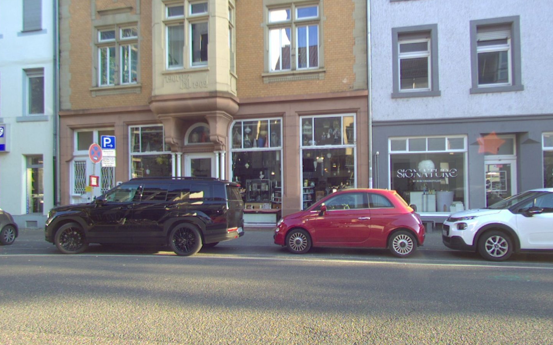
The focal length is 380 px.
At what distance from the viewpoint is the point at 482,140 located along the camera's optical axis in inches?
470

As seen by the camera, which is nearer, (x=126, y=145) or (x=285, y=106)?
(x=285, y=106)

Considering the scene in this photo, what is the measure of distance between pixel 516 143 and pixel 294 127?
6984 millimetres

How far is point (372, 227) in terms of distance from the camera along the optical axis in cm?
840

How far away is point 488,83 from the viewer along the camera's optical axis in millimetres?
12047

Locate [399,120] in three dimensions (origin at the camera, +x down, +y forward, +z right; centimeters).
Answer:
(-160, 1234, 392)

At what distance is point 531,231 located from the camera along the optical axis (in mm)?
7656

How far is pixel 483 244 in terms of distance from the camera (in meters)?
7.79

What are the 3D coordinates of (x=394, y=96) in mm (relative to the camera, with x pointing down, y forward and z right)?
(-2376, 12417, 3765)

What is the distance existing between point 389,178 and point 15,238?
11.5m

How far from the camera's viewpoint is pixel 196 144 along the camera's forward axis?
45.4ft

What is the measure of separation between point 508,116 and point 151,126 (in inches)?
471

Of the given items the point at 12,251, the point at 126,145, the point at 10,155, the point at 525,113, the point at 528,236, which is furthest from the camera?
the point at 10,155

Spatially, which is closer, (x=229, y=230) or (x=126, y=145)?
(x=229, y=230)

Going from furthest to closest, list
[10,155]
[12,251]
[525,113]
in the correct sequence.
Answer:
[10,155] → [525,113] → [12,251]

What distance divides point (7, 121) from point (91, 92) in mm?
4137

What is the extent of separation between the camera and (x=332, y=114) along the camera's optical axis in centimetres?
1295

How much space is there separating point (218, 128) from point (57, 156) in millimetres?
6969

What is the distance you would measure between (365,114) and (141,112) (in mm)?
8118

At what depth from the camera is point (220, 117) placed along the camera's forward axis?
12.8 m

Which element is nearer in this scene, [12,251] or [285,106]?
[12,251]

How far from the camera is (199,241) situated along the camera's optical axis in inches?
332

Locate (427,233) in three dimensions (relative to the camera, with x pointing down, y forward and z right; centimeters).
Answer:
(135, 872, 342)
